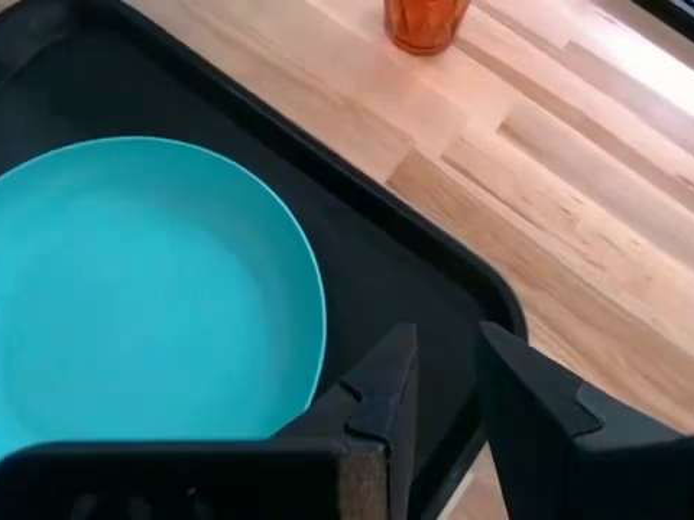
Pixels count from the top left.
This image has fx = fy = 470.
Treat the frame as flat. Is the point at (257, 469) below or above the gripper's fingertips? below
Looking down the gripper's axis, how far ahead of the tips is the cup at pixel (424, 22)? ~12 inches
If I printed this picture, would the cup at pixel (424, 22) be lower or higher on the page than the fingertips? higher
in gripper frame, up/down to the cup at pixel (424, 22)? up 4 inches
